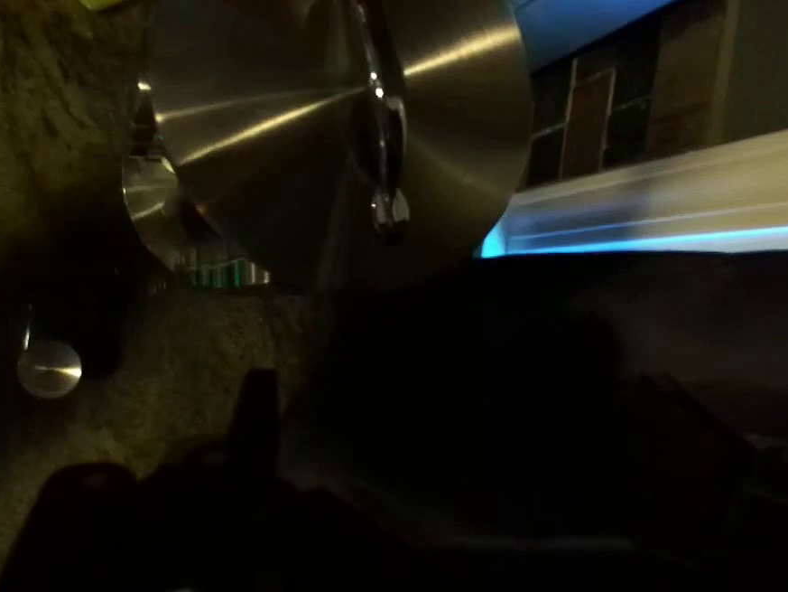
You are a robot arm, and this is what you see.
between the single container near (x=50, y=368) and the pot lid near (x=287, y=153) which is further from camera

the single container

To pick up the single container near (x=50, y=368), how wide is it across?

~1.8 inches

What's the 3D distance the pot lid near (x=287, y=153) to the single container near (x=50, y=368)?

~11.6 inches

